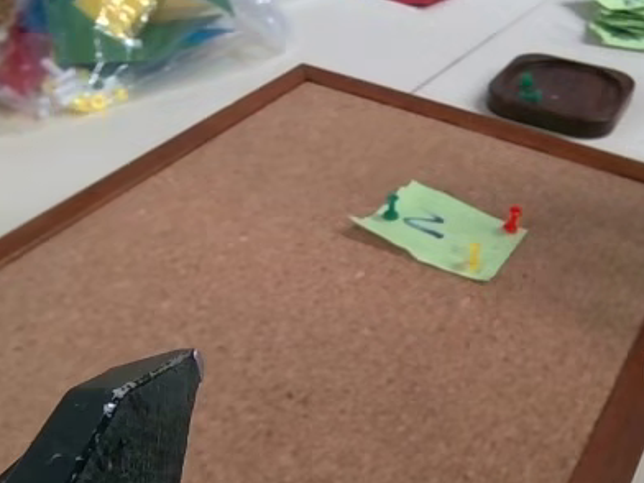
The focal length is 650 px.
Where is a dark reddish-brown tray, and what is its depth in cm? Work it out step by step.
Pixel: (561, 91)
Edges: (493, 78), (622, 111)
Apparent span = √((622 − 493)² + (111 − 78)²) = 133 px
Actual span ≈ 8.9 cm
Distance from the camera = focal length × actual span / apparent span = 650 × 8.9 / 133 = 43.5 cm
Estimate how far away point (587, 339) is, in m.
0.27
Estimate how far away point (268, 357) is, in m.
0.26
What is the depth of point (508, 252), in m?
0.31
